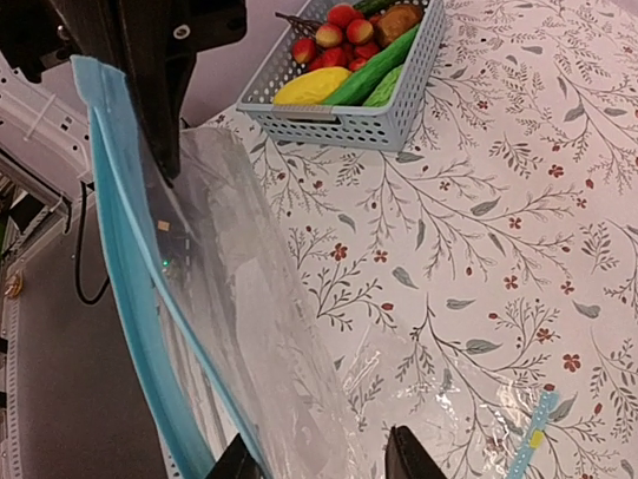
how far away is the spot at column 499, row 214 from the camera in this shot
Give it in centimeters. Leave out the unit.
37.4
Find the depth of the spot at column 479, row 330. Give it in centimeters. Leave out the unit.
33.2
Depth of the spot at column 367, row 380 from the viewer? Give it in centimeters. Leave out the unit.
35.0
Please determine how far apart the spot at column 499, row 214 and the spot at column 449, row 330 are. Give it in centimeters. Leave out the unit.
12.8
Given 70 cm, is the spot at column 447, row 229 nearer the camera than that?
Yep.
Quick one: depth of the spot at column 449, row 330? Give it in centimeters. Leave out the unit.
34.3
